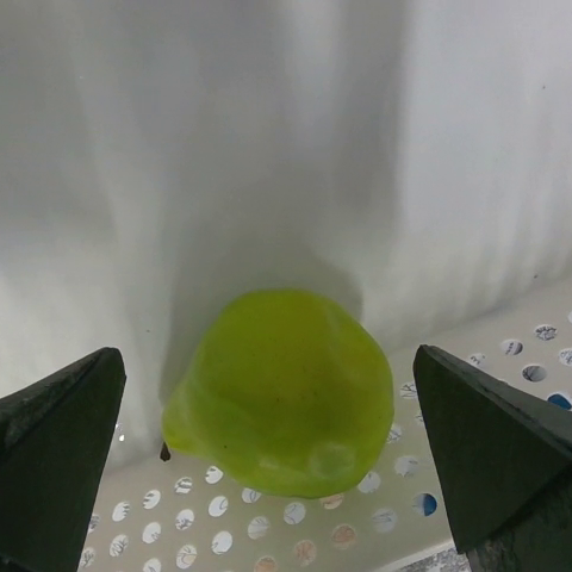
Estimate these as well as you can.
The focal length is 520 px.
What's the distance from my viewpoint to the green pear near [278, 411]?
15.8 centimetres
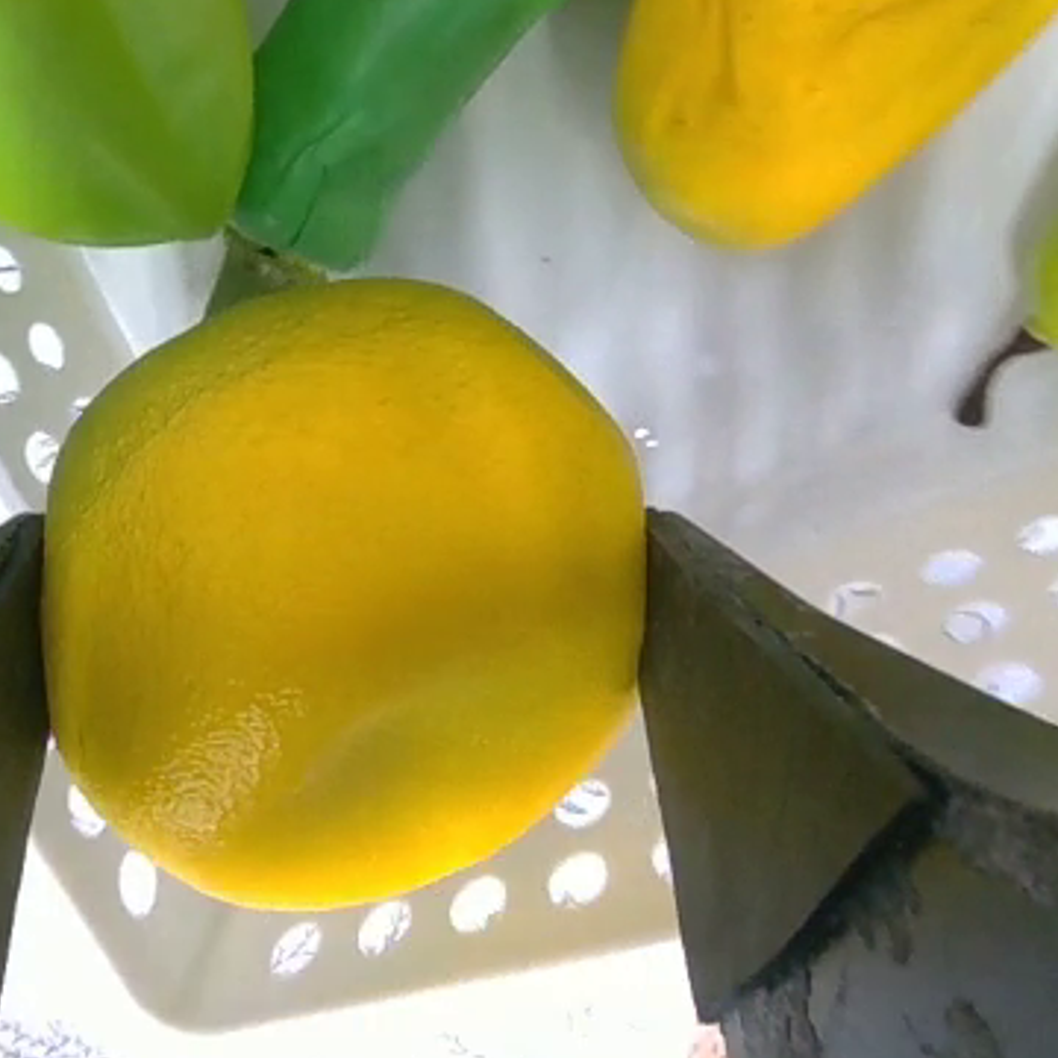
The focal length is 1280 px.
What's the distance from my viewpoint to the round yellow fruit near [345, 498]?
12.0 centimetres
